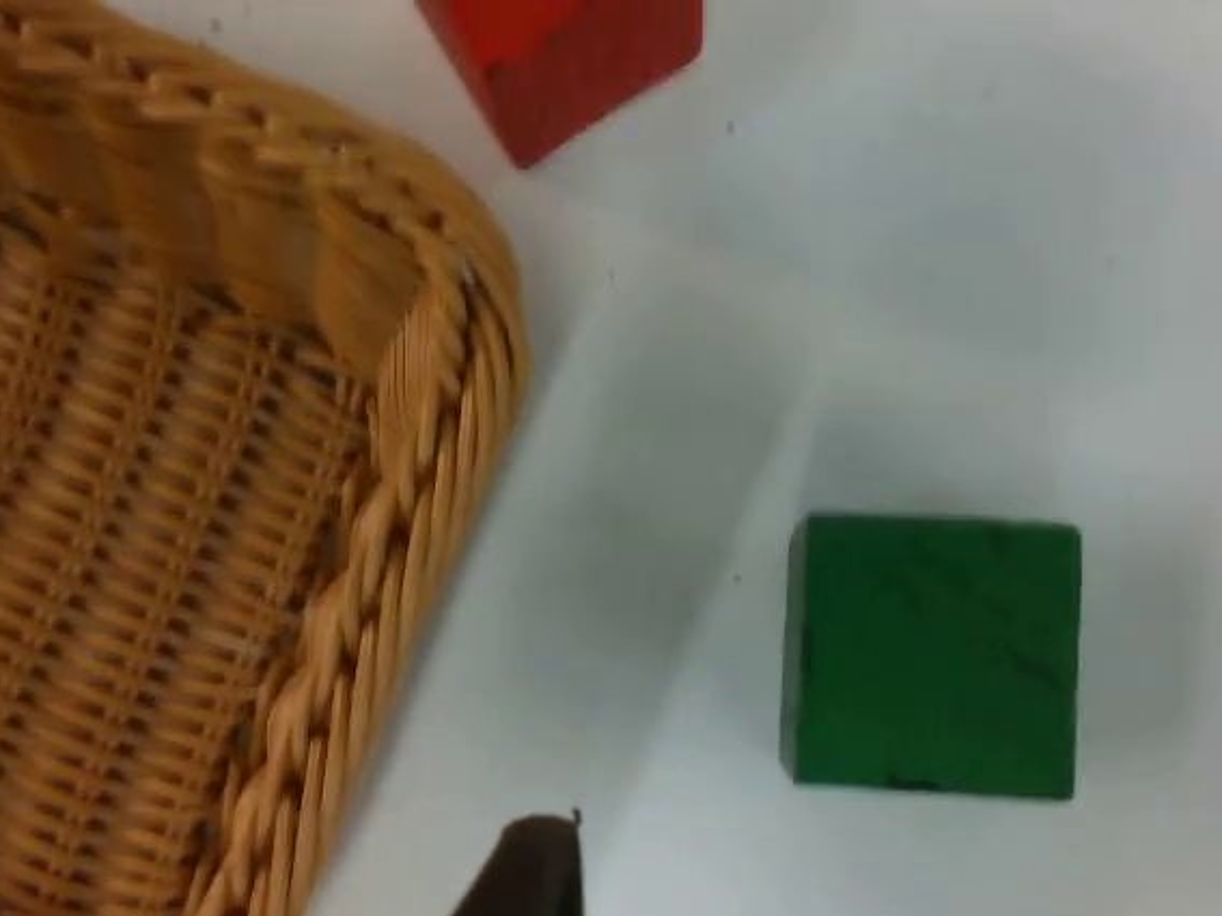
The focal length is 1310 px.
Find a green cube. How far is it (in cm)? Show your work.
Position in the image: (929, 654)
Edges: (924, 791), (940, 517)
Size in the image = √((940 - 924)² + (791 - 517)²) = 274 px
Real size ≈ 4.9 cm
Depth = focal length · real size / size in the image = 1310 · 4.9 / 274 = 23.4 cm
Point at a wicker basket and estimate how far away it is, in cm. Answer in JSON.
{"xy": [414, 537], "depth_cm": 22.1}
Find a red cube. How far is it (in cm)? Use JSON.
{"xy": [563, 54], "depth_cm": 25.5}
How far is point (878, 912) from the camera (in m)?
0.276
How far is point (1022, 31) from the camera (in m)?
0.292
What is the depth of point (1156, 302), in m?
0.286
